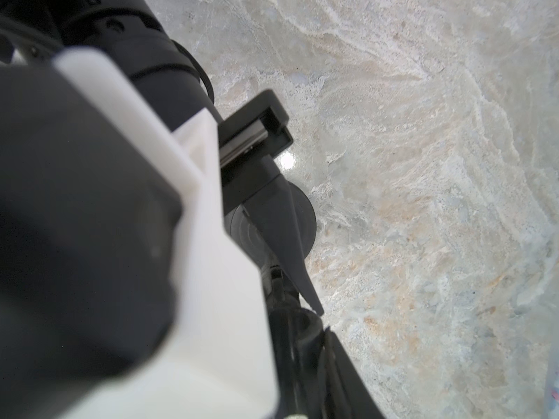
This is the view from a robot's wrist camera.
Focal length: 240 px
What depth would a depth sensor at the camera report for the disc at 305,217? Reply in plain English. Looks like 28.1 cm.
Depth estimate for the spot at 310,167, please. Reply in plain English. About 28.1 cm.
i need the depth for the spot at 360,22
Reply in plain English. It's about 25.3 cm away.
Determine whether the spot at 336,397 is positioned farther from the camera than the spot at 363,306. no
